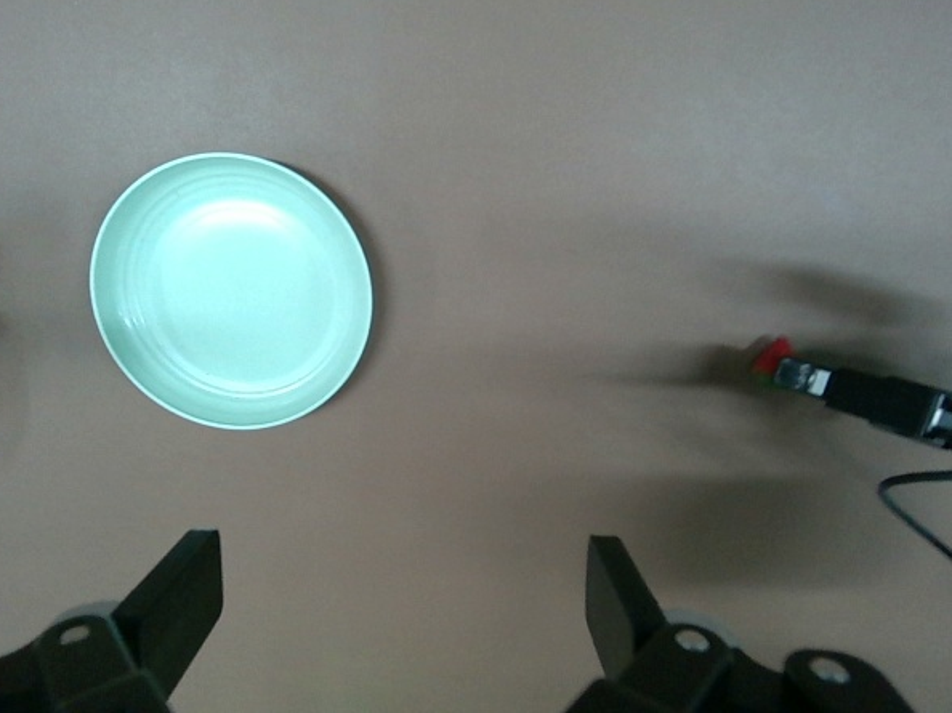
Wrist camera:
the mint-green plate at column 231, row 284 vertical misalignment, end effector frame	up by 74 millimetres
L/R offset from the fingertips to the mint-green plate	left by 146 millimetres
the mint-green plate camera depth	454 millimetres
